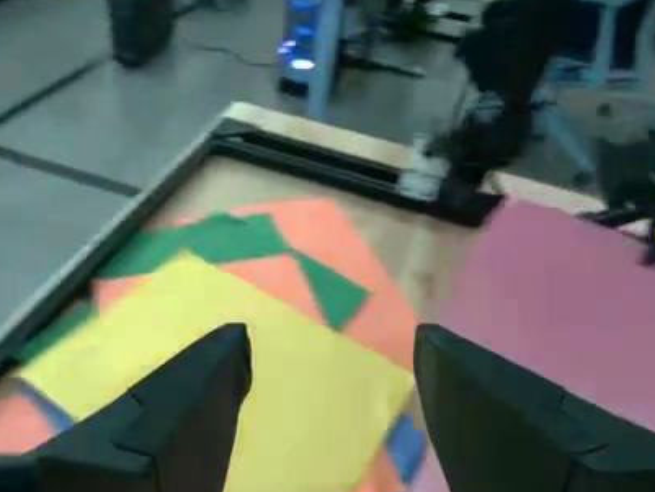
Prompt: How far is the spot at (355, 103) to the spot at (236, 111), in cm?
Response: 198.5cm

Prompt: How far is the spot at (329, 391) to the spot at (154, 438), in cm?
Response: 47.8cm

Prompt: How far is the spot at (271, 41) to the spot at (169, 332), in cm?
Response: 340.3cm

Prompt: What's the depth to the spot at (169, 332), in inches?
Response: The depth is 21.5in.

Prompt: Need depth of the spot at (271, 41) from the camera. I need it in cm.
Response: Its depth is about 360.2cm.

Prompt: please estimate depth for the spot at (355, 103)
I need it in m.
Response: Looks like 2.833m.

